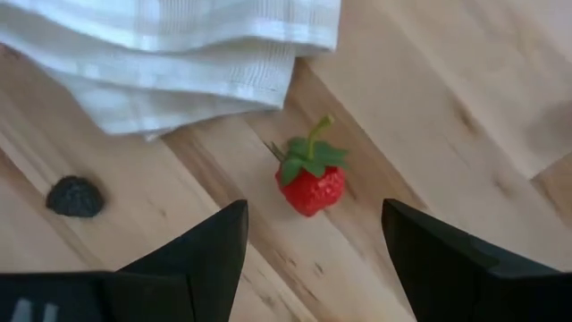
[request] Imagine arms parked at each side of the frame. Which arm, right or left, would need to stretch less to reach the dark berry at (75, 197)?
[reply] left
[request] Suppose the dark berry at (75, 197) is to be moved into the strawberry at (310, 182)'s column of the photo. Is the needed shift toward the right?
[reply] yes
